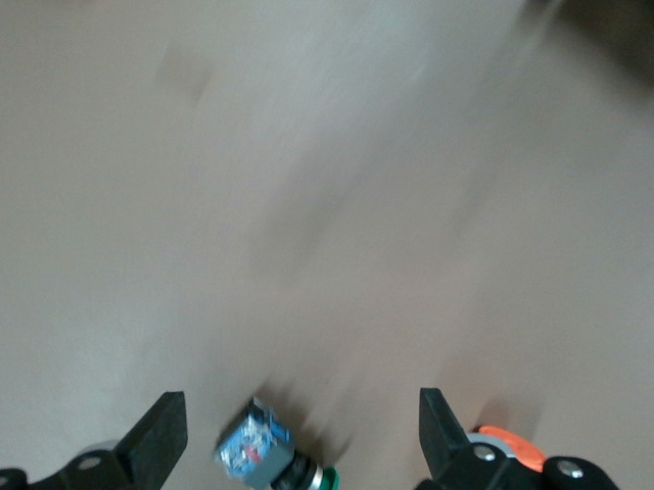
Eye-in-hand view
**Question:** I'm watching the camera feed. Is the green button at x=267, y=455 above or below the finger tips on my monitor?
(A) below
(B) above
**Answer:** (A)

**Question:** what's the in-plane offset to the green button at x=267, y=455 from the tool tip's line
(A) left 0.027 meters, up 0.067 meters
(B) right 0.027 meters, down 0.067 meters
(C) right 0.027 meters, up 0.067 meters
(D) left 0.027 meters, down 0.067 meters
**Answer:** (D)

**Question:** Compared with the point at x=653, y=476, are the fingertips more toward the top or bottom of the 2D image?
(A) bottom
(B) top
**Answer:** (B)

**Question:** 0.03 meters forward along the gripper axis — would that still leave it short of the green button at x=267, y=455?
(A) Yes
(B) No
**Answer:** (A)

